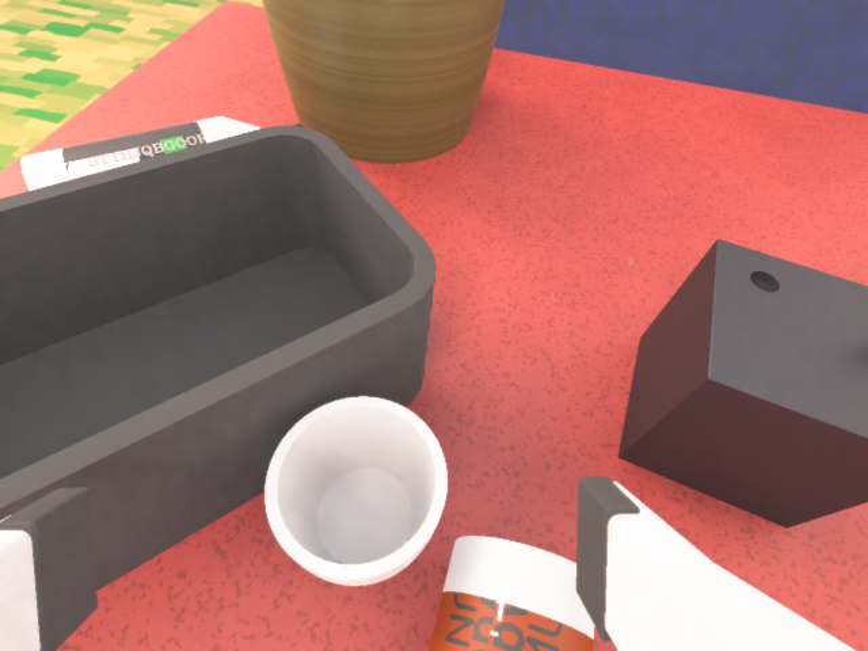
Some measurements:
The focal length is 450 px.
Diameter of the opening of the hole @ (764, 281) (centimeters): 1 centimetre
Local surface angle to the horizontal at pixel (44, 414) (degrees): 0 deg
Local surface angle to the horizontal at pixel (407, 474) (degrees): 76 deg
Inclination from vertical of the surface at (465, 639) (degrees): 48 deg
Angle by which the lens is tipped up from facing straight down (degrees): 36 deg
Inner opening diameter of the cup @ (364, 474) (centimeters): 4 centimetres
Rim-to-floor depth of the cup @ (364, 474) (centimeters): 4 centimetres
